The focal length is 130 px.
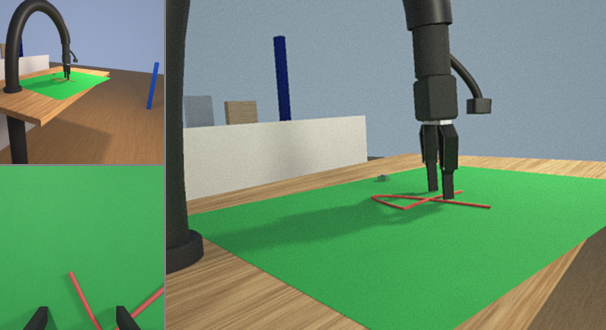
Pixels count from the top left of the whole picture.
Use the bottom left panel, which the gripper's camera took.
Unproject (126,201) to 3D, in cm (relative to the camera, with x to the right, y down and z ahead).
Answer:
(4.1, -4.2, 11.8)

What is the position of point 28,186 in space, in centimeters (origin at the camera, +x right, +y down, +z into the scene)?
(-4.7, -5.5, 11.5)

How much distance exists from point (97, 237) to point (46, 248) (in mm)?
47

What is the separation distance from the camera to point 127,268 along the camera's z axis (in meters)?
0.120

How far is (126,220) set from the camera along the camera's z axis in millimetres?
118

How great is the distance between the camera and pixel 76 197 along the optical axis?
11.7 centimetres

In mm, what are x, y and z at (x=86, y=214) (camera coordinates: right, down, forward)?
(4, -31, 117)

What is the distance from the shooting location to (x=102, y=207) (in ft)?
0.385

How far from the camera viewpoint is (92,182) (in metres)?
0.116

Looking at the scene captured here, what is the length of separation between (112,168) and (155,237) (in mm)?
75

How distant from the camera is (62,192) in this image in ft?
0.381

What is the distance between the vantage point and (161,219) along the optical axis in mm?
119

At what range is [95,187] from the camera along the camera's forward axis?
0.117 metres

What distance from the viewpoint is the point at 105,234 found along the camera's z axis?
0.388 ft

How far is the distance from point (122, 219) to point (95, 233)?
28 mm
